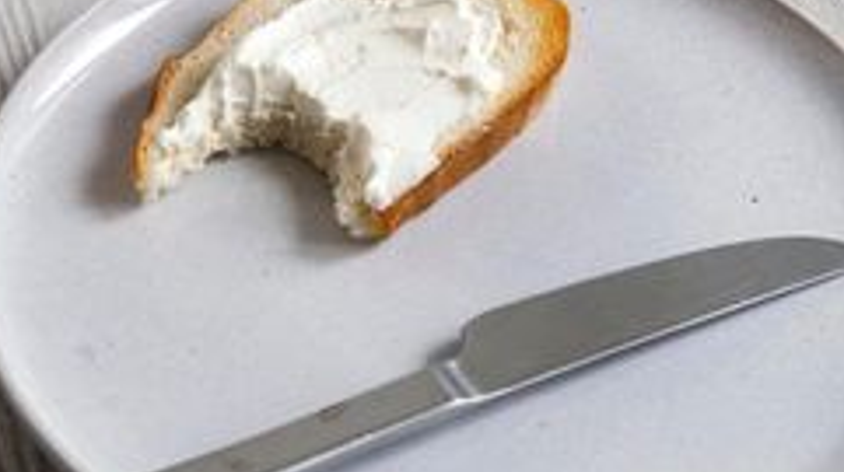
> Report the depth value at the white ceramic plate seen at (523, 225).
roughly 32.9 inches
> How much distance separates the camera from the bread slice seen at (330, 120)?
roughly 32.7 inches
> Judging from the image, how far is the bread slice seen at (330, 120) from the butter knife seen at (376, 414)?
roughly 3.3 inches
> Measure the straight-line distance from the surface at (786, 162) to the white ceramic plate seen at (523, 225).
roughly 2.6 inches
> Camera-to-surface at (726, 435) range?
roughly 31.2 inches
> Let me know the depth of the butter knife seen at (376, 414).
roughly 30.6 inches
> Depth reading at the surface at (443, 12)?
roughly 33.8 inches
